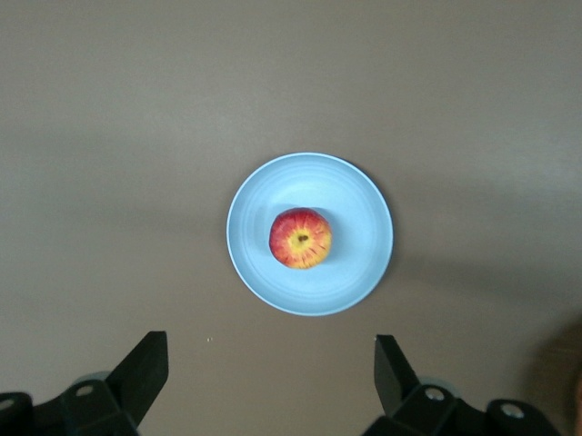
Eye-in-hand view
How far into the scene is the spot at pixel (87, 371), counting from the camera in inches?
approx. 21.3 inches
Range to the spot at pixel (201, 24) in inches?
approx. 16.6 inches
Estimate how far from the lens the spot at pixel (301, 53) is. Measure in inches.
approx. 16.1 inches
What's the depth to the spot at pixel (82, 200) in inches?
approx. 19.3 inches
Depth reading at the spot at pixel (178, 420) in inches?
approx. 20.8 inches
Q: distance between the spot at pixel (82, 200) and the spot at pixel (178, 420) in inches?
approx. 13.9 inches
